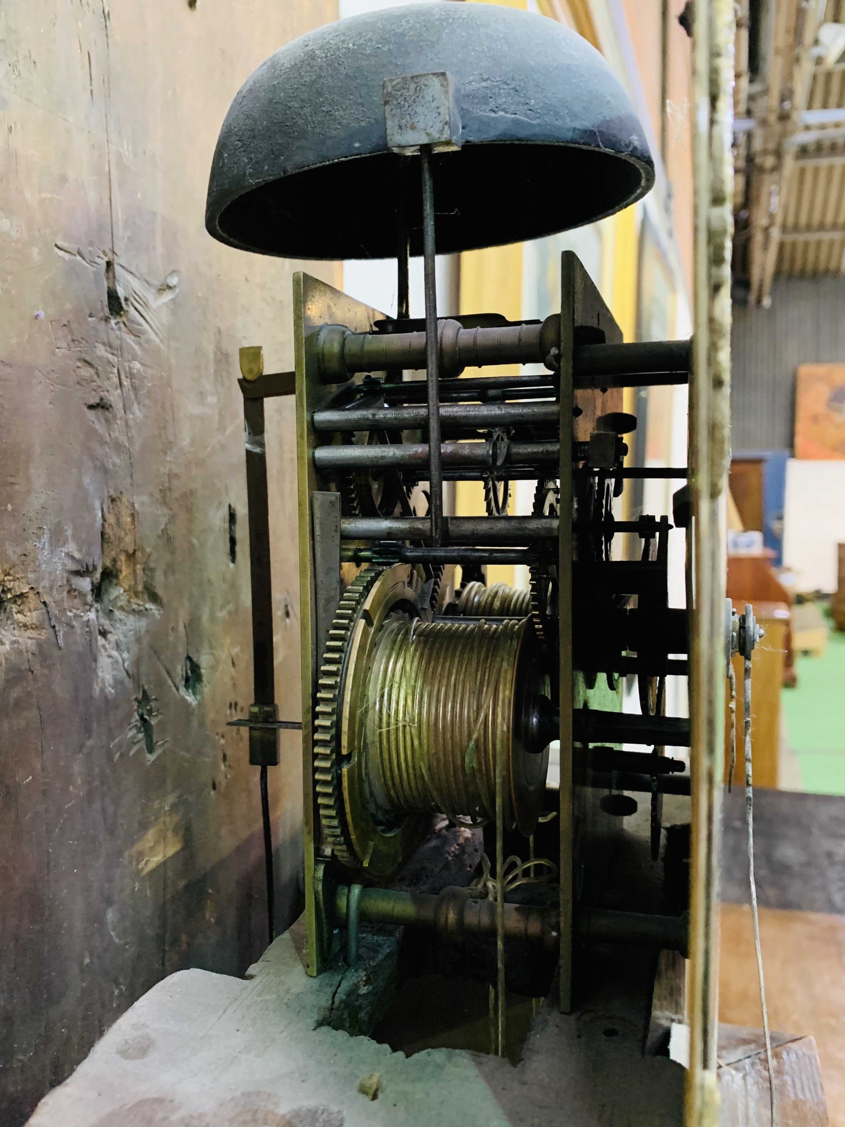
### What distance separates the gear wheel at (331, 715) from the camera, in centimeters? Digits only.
33.8

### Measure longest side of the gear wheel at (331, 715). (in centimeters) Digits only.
8.2

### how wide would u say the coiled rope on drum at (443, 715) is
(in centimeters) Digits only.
5.6

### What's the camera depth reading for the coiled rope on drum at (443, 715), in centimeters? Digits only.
34.4

